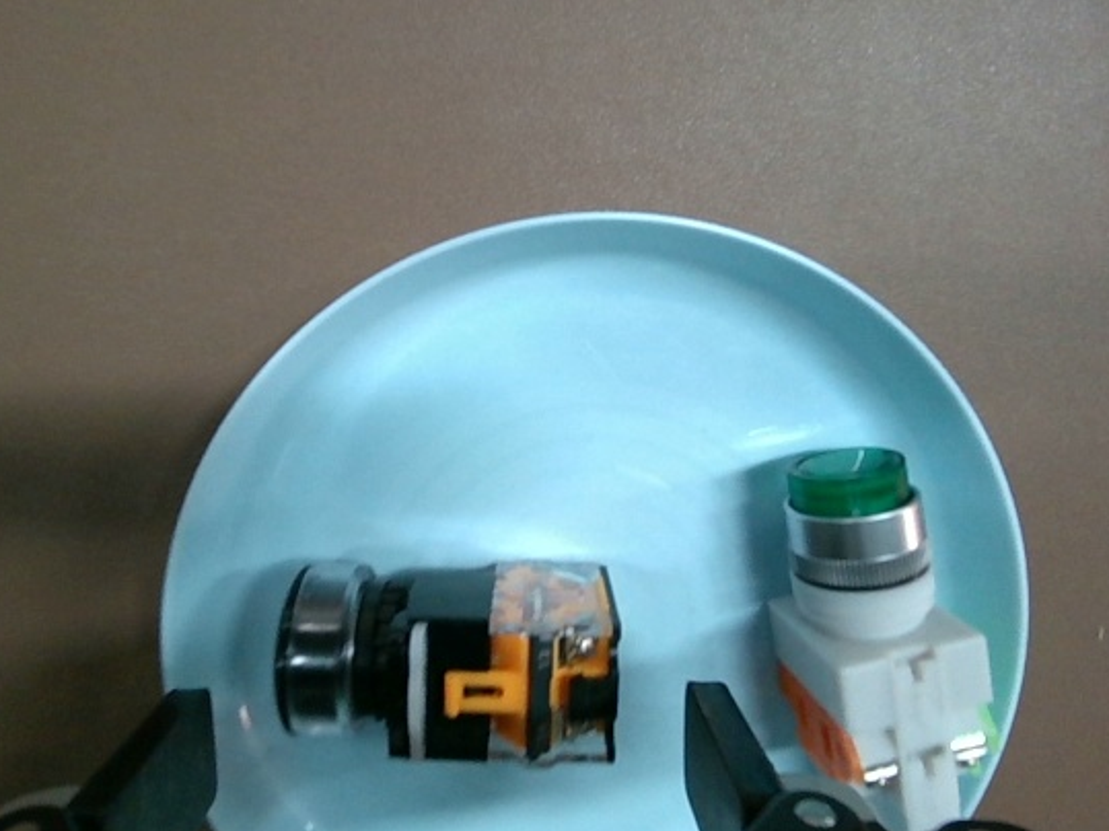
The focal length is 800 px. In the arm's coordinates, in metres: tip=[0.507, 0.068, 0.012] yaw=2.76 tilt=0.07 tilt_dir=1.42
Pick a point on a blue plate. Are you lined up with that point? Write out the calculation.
Blue plate: at (595, 387)
Going straight down, the gripper lands at: (454, 702)
Error right in the image: about 0.031 m
Error up in the image: about 0.062 m
Image right, in the arm's axes = (cos(yaw), sin(yaw)) = (cos(2.76), sin(2.76)) = (-0.928, 0.372)
Image up, in the arm's axes = (-sin(yaw), cos(yaw)) = (-0.372, -0.928)
Move = error right * image right + error up * image up = 0.031 * (-0.928, 0.372) + 0.062 * (-0.372, -0.928) = (-0.052, -0.046) m
New position = tip + move = (0.507, 0.068) + (-0.052, -0.046) = (0.455, 0.022) m
Distance to move = sqrt((-0.052)^2 + (-0.046)^2) = 0.069 m
Lined up (within 0.02 m)? 0.069 >= 0.02, so no
